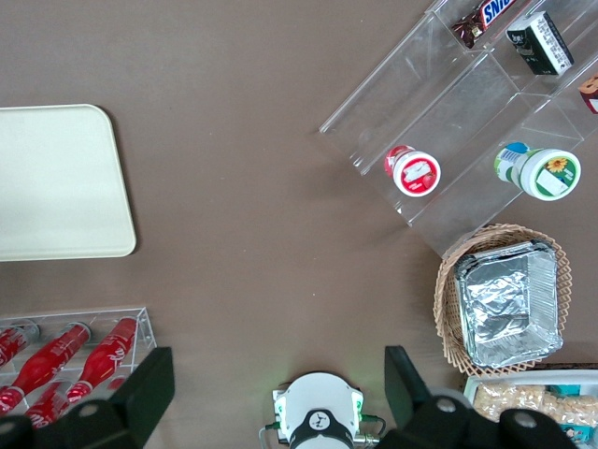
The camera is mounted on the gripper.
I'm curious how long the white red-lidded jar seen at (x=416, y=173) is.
0.071 metres
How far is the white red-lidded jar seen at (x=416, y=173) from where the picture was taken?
0.421 metres
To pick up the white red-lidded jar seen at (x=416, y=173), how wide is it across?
0.048 metres
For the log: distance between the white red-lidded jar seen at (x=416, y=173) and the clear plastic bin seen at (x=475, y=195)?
0.185 metres
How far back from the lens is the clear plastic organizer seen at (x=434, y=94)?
0.579 metres
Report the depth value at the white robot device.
0.699 metres
